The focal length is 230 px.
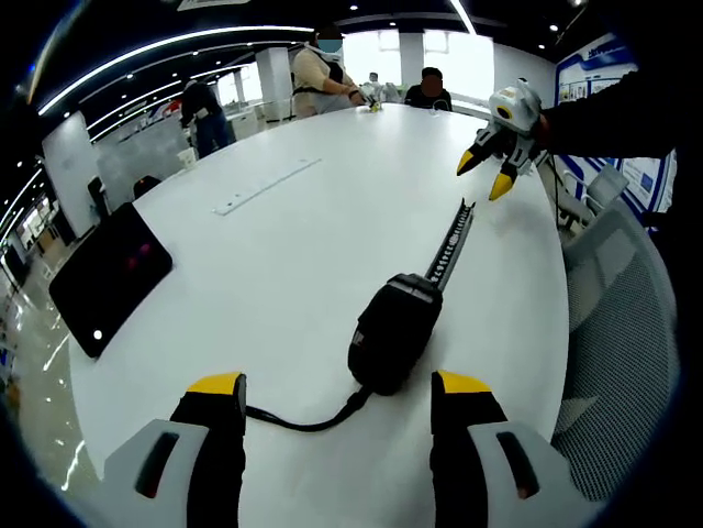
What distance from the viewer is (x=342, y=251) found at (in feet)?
0.993

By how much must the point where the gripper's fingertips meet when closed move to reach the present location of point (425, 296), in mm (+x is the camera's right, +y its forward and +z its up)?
(45, 22, 41)

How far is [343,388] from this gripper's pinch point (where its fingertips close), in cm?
7.8

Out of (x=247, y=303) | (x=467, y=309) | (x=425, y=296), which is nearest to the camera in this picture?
(x=425, y=296)

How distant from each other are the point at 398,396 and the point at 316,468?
0.091 m

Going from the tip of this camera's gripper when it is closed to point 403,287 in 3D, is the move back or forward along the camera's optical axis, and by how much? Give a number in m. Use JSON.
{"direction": "forward", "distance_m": 0.027}

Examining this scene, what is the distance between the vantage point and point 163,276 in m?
0.285

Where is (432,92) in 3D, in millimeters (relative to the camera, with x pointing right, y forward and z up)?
(640, 1290, 1295)

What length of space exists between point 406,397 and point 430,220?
26.4cm

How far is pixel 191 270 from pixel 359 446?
317mm

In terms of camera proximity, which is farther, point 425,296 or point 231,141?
point 231,141

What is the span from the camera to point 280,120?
4452mm

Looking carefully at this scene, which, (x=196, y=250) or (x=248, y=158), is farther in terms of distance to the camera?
(x=248, y=158)

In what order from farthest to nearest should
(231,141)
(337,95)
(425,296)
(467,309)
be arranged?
(231,141) > (337,95) > (467,309) > (425,296)

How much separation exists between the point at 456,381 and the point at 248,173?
625 millimetres

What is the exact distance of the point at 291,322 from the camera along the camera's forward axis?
0.230m

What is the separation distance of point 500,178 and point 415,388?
0.319 m

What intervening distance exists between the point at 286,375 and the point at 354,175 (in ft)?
1.351

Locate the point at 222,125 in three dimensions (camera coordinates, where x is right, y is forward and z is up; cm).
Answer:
(-140.2, 201.9, 160.3)

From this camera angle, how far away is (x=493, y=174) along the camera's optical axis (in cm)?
48.6

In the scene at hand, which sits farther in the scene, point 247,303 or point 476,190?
point 476,190

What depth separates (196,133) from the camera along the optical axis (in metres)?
1.963

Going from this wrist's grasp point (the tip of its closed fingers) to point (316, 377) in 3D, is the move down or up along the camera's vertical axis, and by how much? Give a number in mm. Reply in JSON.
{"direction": "down", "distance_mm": 38}

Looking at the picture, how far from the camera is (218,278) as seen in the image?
0.280 m

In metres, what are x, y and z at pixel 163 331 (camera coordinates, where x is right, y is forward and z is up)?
(-0.231, 0.220, -0.081)

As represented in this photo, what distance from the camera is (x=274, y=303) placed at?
0.249 metres

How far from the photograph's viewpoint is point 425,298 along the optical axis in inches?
5.36
